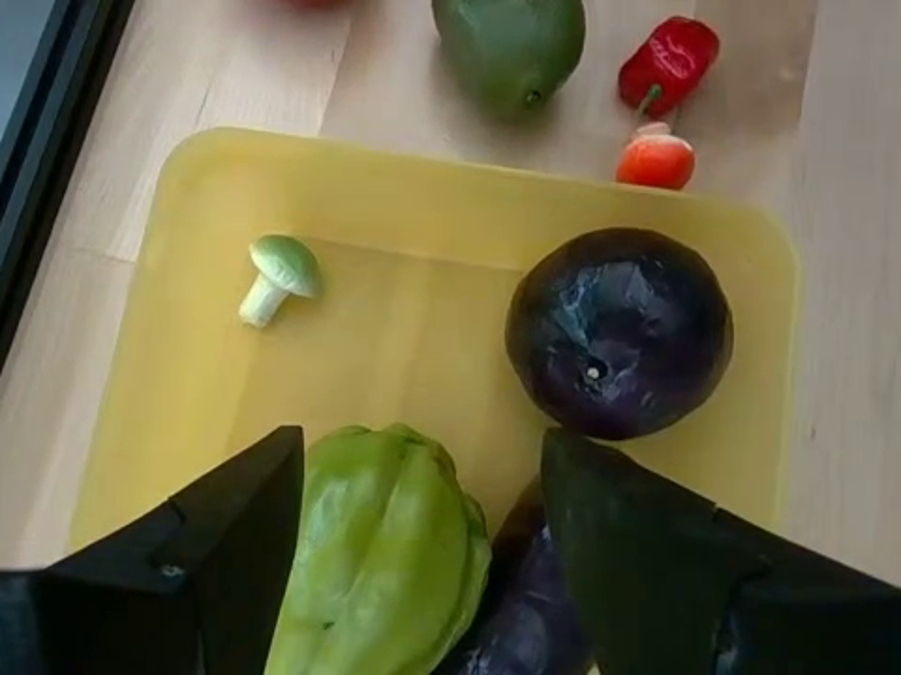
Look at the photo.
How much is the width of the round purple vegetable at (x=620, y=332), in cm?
6.5 cm.

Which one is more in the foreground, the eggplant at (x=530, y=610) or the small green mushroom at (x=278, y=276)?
The eggplant.

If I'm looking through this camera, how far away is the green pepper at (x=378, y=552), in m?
0.169 m.

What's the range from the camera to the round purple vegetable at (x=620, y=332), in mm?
177 mm.

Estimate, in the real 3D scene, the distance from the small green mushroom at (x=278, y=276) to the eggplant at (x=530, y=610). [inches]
5.6 in.

